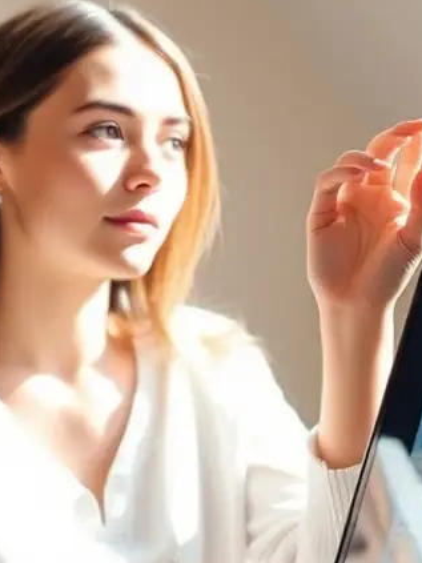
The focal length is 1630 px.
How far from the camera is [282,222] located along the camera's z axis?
2479 mm

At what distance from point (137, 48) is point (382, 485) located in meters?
0.91

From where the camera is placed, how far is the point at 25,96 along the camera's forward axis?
5.86ft

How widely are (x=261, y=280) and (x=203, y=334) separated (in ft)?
1.87

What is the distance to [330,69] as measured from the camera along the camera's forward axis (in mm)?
2413

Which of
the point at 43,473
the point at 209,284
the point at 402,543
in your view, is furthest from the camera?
the point at 209,284

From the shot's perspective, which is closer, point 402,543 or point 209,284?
point 402,543

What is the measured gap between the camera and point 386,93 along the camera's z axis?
231cm

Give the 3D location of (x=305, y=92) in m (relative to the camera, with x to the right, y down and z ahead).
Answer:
(0.14, -0.29, 2.46)

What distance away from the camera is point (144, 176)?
1.74 m

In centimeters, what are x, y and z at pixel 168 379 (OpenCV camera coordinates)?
(-5, 11, 182)

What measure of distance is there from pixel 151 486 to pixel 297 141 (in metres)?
0.88

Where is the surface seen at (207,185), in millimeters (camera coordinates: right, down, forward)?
(-5, -113, 1914)

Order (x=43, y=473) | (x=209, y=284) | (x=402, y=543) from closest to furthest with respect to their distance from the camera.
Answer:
1. (x=402, y=543)
2. (x=43, y=473)
3. (x=209, y=284)

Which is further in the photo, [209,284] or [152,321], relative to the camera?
[209,284]

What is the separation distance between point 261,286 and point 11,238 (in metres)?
0.71

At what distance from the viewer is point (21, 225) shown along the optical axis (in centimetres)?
182

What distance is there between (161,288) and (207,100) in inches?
22.8

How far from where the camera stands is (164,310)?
76.0 inches

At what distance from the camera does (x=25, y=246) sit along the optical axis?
1.81 meters

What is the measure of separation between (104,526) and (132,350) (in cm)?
28

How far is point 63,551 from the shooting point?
5.36 feet

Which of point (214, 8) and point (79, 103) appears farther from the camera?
point (214, 8)
